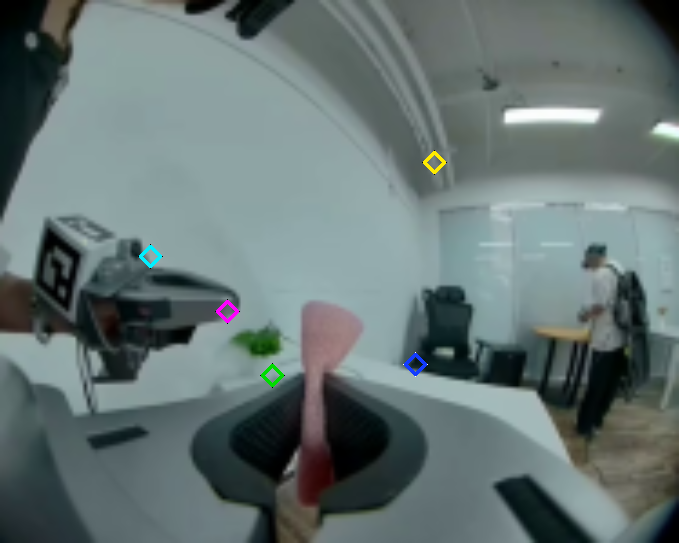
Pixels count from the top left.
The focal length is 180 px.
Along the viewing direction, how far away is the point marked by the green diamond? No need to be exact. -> approximately 22 in
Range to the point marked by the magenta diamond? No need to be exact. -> approximately 6 in
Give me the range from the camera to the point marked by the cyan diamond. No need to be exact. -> approximately 14 in
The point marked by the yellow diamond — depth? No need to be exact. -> approximately 80 in
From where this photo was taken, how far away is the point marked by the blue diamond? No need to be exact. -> approximately 97 in
